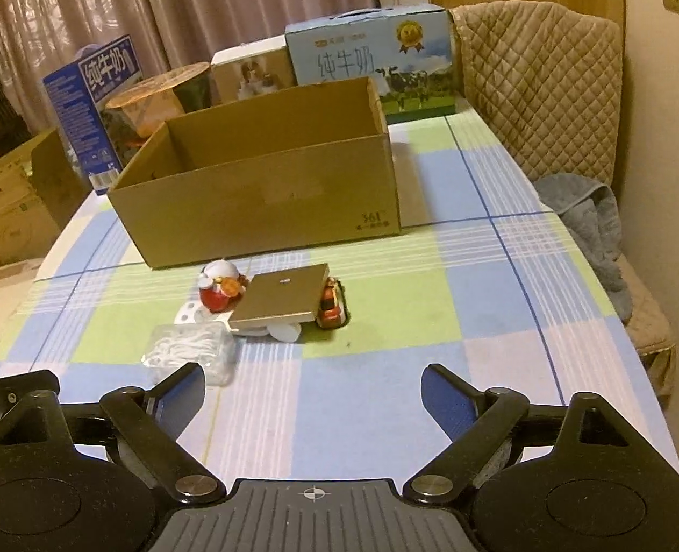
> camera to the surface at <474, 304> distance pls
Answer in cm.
The depth is 37.0 cm.
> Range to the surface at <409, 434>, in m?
I'd estimate 0.289 m.
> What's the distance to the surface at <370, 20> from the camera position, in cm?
I'd estimate 54.2 cm.
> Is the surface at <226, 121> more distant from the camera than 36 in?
nope
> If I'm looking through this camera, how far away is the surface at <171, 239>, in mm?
Maybe 460 mm.
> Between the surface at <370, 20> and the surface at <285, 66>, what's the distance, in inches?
Best guess: 6.2 in.
